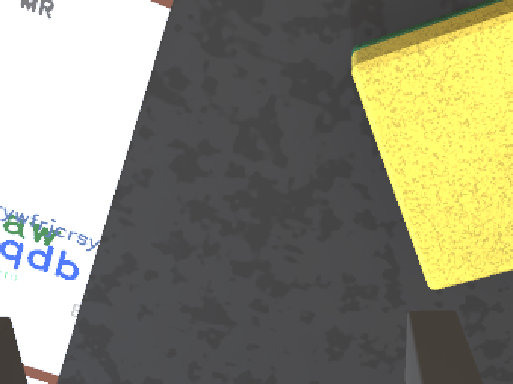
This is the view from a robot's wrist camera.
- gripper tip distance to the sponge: 11 cm.
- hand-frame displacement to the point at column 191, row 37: Left by 2 cm, up by 4 cm and forward by 12 cm.
